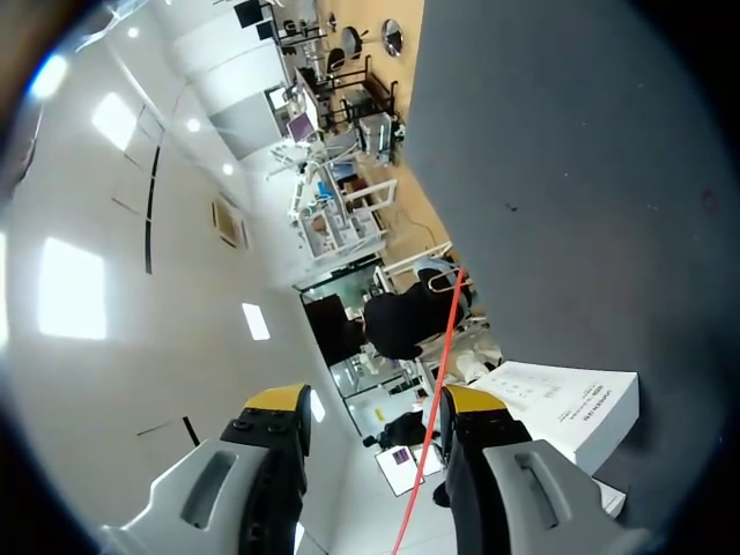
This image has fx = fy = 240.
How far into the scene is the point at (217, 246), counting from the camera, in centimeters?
The point at (217, 246) sits about 297.9 centimeters away.
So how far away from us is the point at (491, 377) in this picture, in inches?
I'd estimate 13.7 inches.
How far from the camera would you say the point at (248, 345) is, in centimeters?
I'd estimate 291.2 centimeters.
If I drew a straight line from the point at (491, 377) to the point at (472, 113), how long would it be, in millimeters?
Approximately 388 millimeters.
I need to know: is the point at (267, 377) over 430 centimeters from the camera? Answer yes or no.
no
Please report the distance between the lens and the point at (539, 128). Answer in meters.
Somewhere near 0.153 meters.
